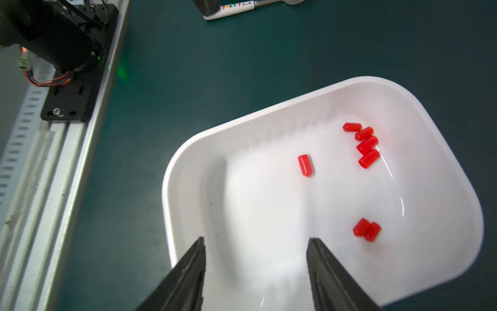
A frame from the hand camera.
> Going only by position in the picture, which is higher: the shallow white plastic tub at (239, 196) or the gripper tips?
In the picture, the shallow white plastic tub at (239, 196) appears higher than the gripper tips.
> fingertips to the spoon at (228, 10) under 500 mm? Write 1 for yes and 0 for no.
1
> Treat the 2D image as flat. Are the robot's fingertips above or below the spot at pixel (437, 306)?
In the 2D image, the robot's fingertips are above the spot at pixel (437, 306).
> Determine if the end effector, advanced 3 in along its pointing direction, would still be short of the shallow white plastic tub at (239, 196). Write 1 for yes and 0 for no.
1
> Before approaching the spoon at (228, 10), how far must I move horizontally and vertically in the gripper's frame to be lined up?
You'd move 0.042 m to the left and 0.155 m up.
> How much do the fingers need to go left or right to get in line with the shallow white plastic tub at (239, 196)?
Maybe 0.018 m to the left.
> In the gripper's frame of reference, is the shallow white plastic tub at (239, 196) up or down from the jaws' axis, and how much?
Go 0.055 m down.
